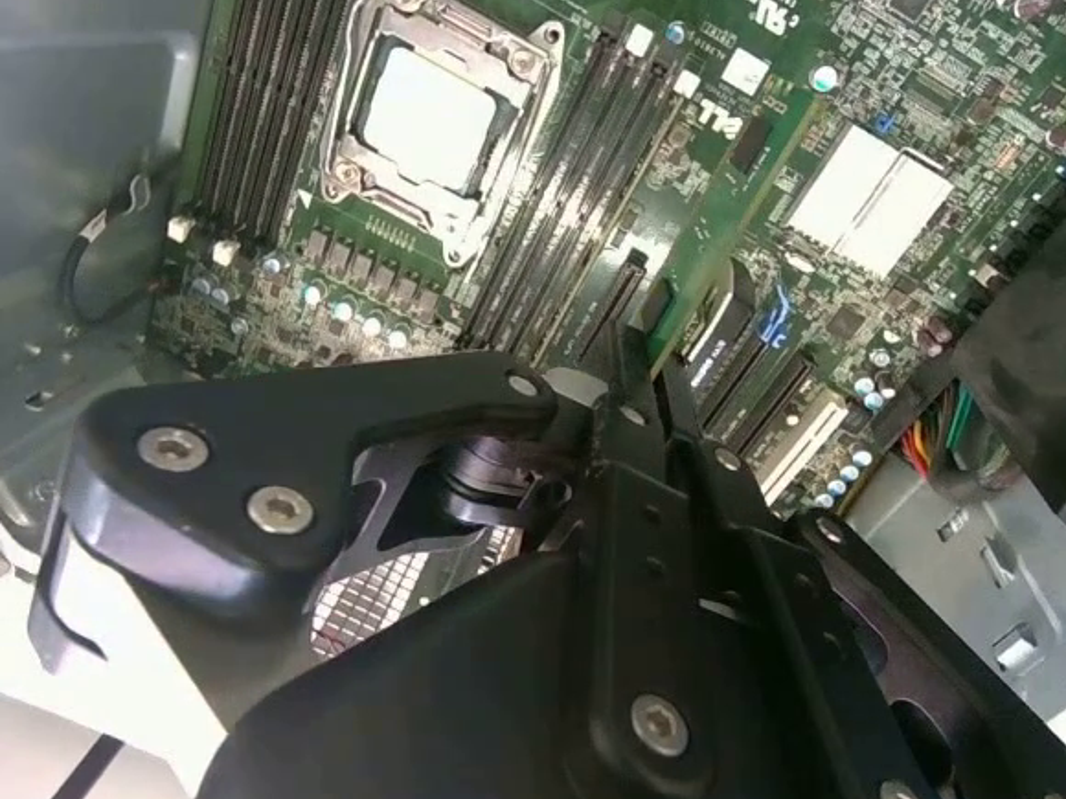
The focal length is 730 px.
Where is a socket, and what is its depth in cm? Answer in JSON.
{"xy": [427, 116], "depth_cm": 27.2}
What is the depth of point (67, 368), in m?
0.277
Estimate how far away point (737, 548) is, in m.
0.104
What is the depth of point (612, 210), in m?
0.287
